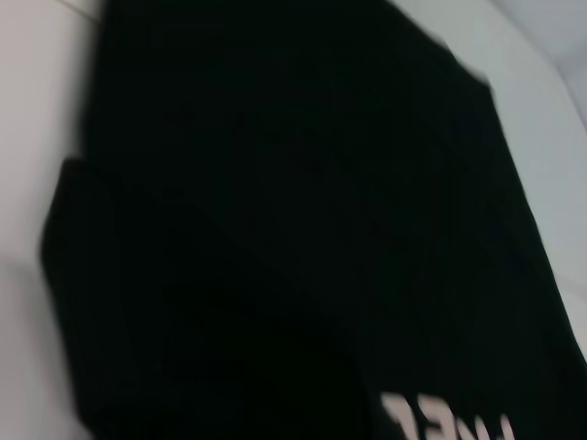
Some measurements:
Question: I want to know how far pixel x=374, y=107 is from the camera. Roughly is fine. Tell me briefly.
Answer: Looks like 492 mm.

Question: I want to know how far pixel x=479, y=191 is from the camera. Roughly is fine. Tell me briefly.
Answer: Looks like 563 mm.

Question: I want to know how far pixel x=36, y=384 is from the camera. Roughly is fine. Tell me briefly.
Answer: Looks like 206 mm.

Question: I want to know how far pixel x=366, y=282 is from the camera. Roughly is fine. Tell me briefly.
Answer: Looks like 369 mm.

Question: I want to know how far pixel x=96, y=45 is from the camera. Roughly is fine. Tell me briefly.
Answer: Looks like 303 mm.

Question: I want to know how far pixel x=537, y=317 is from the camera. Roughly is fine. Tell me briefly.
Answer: Looks like 521 mm.

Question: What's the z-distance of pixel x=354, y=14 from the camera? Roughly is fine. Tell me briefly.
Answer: Close to 550 mm.

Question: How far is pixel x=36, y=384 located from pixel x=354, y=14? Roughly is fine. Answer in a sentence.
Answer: They're about 448 mm apart.

